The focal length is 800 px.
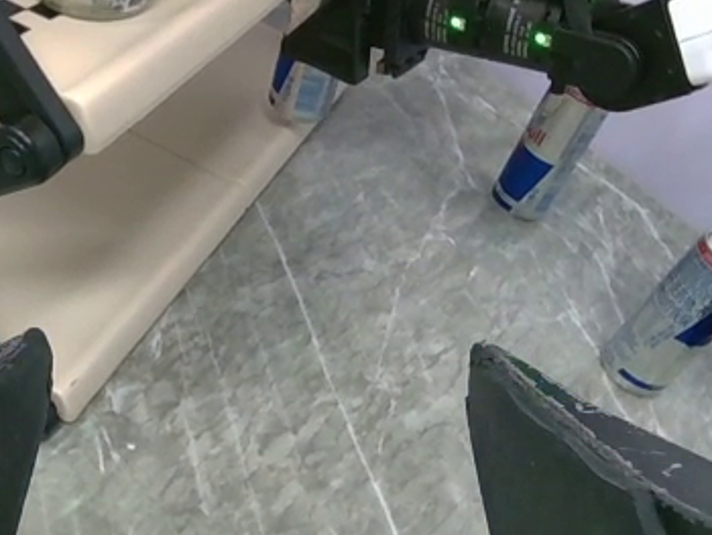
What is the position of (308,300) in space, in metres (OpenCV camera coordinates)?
(-0.035, 0.024, 0.580)

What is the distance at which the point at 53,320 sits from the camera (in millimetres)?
465

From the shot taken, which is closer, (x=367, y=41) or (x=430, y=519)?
(x=430, y=519)

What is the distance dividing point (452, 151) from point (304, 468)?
0.39m

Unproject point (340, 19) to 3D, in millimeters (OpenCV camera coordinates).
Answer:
(-11, -174, 557)

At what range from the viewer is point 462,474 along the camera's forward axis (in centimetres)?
52.0

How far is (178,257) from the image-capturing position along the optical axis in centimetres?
53.3

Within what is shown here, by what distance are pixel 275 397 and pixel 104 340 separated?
0.379 ft

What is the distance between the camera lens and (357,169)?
70.3 cm

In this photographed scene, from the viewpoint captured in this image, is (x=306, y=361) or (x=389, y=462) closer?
(x=389, y=462)

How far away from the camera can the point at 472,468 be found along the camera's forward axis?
0.53 meters

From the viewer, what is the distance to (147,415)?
473 millimetres

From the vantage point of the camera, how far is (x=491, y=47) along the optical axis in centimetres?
52.9

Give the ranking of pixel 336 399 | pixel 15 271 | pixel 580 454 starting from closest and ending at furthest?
1. pixel 580 454
2. pixel 15 271
3. pixel 336 399

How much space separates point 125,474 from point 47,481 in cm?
4.2

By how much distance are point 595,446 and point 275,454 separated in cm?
40.7

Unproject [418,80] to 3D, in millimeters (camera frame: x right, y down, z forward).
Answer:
(64, -196, 840)

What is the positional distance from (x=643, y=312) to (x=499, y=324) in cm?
10.4

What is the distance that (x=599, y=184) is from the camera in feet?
2.65

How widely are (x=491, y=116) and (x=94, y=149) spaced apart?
593 mm

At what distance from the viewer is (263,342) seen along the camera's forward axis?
54.0 cm

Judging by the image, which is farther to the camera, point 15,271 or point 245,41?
point 245,41

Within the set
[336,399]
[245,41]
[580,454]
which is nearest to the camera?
[580,454]
